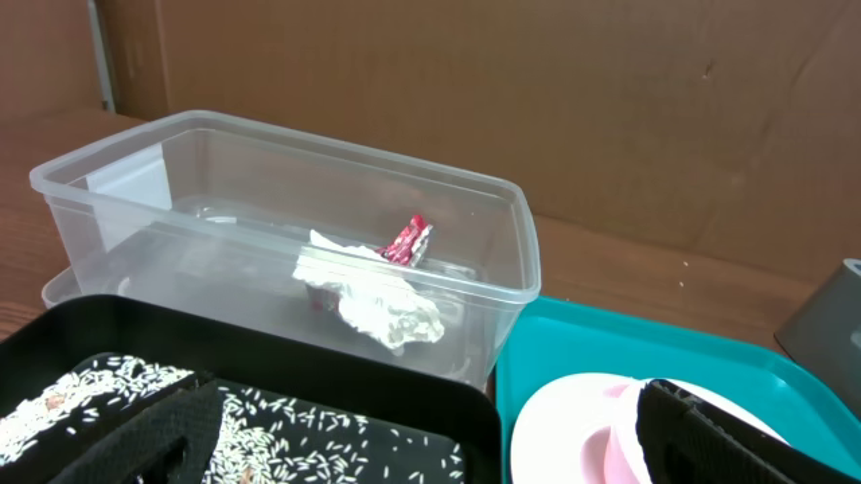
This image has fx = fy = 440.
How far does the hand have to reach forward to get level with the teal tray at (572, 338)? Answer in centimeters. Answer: The remaining forward travel before the fingers are even with the teal tray at (572, 338) is 24.5 cm.
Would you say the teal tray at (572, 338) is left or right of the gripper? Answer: From the hand's current position, the teal tray at (572, 338) is to the right.
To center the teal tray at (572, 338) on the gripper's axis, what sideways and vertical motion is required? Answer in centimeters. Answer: The sideways and vertical offset from the gripper's axis to the teal tray at (572, 338) is 12.7 cm to the right and 17.8 cm down.
